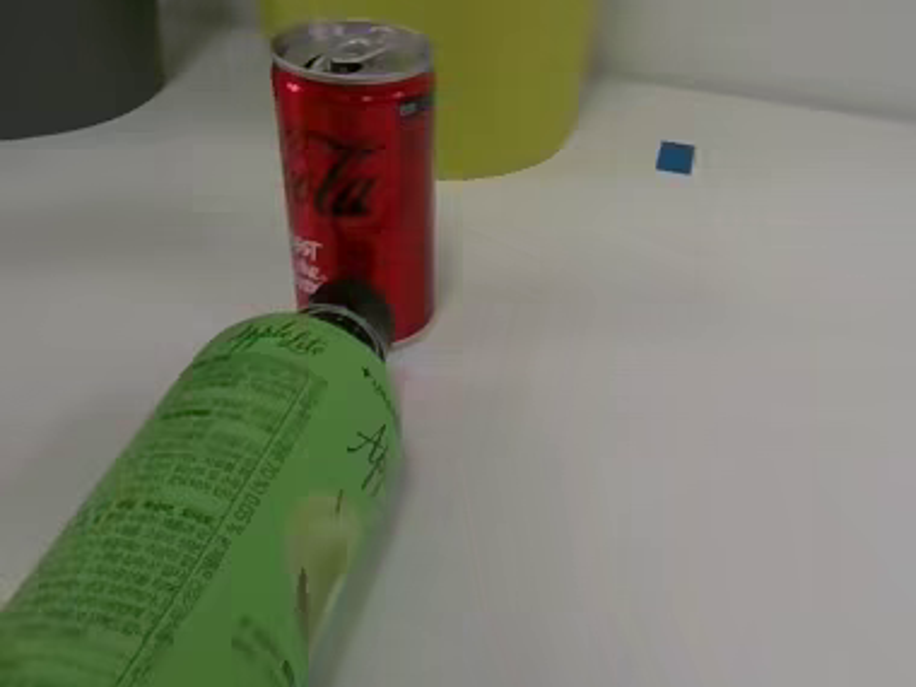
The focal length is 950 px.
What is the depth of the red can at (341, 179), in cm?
31.7
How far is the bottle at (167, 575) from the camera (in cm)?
20.6
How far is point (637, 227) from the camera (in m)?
0.45
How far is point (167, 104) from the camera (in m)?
0.50
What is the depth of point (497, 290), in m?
0.40
